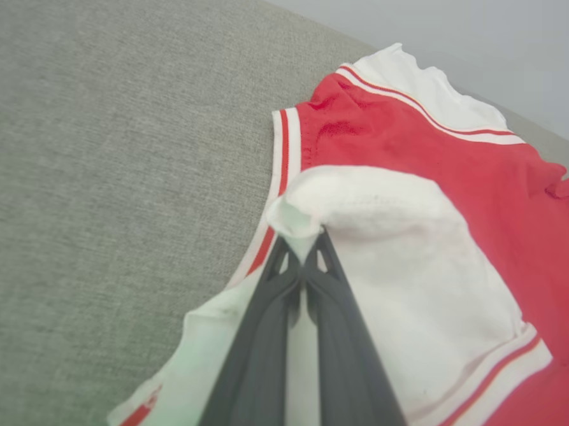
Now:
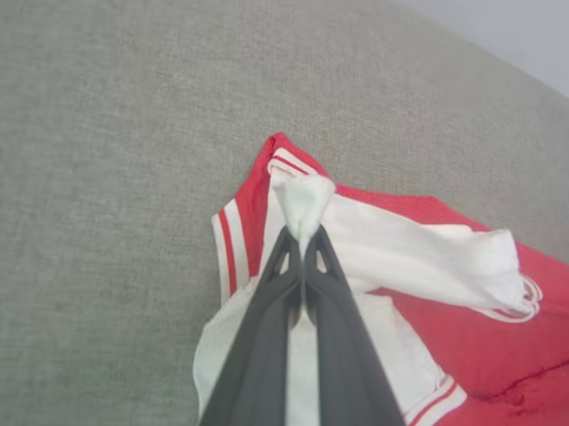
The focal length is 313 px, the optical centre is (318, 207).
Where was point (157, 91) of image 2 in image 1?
[108, 137]
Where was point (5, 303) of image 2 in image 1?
out of view
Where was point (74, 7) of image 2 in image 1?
[32, 45]
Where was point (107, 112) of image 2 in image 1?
[30, 161]
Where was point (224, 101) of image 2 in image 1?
[198, 152]
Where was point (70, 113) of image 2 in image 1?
out of view
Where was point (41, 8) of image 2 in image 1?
out of view
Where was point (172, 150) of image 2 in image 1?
[109, 214]
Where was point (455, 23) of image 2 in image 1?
[476, 88]
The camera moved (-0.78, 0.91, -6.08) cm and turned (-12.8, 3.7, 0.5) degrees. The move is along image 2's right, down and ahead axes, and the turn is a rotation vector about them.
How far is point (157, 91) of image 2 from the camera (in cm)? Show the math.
In image 1: (108, 137)
Lens distortion: small
With the camera's turn undone = (108, 137) rotated by (12.8, -3.7, -0.5) degrees = (57, 55)
Parallax in x = 57 - 157 = -100 px
Pixels from centre = 57 - 318 = -261 px
Depth = (focal length * move right - pixels from centre * move ahead) / parallax = (313 * (-0.78) - (-261) * (-6.08)) / (-100) = (-244.14 - 1586.88) / (-100) = -1831.02 / (-100) = 18.3 cm
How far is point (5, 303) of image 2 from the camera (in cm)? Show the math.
In image 1: out of view, so can't triangulate
Estimated depth ~ 12.6 cm
